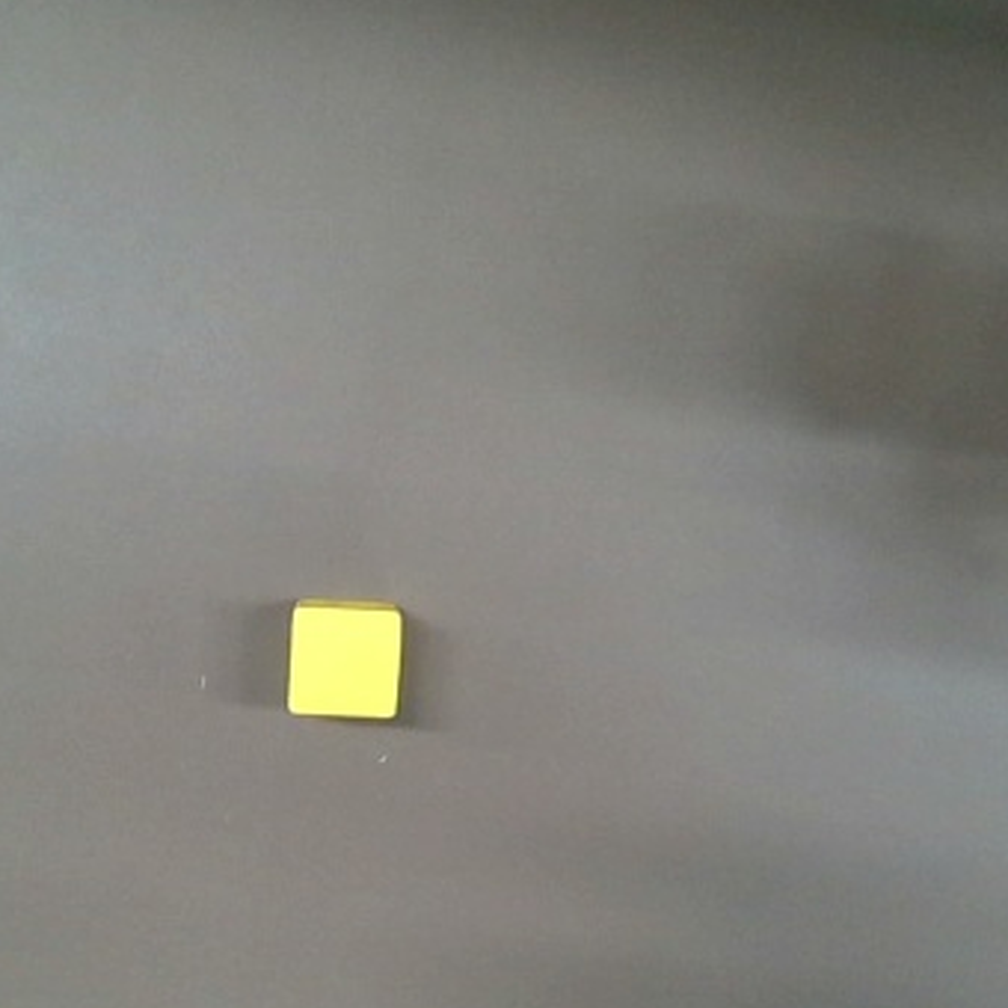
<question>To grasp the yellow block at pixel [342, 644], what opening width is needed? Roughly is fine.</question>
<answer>0.05 m.</answer>
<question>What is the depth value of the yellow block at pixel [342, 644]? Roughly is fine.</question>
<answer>0.53 m.</answer>
